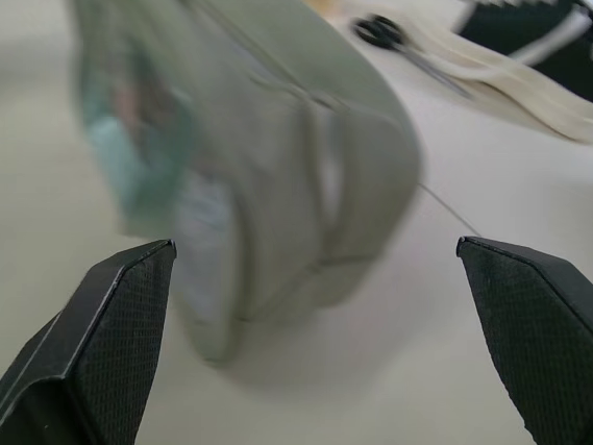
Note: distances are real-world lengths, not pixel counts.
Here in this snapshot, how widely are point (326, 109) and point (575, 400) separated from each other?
0.10 metres

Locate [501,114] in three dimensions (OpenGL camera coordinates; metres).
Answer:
(0.212, 0.112, -0.435)

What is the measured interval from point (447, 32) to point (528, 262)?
1.470 feet

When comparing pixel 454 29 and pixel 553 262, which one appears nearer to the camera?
pixel 553 262

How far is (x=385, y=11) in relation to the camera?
499 mm

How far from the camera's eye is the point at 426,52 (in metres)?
0.47

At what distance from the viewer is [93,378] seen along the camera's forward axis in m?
0.06

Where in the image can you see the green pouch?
(294, 171)

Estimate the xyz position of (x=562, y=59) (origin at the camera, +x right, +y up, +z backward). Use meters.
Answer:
(0.251, 0.154, -0.400)

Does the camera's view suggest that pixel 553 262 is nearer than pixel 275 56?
Yes

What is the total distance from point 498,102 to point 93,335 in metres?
0.48

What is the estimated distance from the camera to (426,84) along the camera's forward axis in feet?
1.50

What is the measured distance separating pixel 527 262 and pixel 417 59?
1.492 feet

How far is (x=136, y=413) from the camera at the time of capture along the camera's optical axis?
72mm

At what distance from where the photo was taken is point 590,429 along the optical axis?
0.203 feet

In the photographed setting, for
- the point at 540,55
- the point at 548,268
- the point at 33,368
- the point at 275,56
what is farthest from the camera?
the point at 540,55

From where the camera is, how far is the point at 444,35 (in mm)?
456

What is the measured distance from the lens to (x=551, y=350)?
69 mm
